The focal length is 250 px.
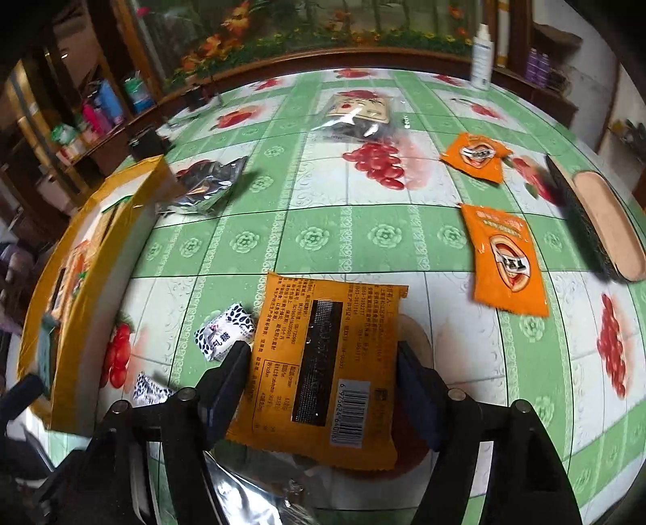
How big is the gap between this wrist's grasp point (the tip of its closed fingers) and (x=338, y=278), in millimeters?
43

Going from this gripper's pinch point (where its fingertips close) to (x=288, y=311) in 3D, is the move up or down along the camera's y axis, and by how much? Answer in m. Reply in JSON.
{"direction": "up", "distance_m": 0.020}

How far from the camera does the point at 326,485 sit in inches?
3.57

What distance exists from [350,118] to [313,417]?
0.805 feet

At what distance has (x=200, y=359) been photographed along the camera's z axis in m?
0.134

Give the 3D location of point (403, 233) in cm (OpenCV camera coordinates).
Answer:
(5.7, -3.0, 15.9)

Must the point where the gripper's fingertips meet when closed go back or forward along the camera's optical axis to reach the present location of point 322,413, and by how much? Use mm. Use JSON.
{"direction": "back", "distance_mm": 33}

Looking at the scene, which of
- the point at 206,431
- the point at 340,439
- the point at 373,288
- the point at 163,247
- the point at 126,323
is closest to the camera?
the point at 206,431

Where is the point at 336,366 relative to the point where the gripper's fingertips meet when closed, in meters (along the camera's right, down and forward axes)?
(0.006, 0.003, -0.024)

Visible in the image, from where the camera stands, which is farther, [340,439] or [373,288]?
[373,288]

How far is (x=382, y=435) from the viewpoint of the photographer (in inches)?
3.49

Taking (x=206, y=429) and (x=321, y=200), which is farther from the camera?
(x=321, y=200)

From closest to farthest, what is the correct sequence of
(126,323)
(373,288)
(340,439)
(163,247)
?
1. (340,439)
2. (373,288)
3. (126,323)
4. (163,247)

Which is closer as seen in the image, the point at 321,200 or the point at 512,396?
the point at 512,396

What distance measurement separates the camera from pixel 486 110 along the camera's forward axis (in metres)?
0.271

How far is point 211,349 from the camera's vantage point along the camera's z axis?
0.120 meters

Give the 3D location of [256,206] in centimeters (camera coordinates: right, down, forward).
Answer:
(-5.2, -6.0, 19.6)

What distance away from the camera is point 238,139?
277 millimetres

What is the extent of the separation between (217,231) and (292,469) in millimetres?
176

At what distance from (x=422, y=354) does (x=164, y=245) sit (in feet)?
0.722

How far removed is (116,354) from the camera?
0.142 m

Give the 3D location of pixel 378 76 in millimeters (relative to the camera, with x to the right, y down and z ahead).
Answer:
(123, -421, 377)

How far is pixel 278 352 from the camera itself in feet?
0.365

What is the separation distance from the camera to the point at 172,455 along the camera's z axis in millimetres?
45

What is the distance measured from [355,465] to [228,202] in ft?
0.707

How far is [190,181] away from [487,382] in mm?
272

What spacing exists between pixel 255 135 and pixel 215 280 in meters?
0.215
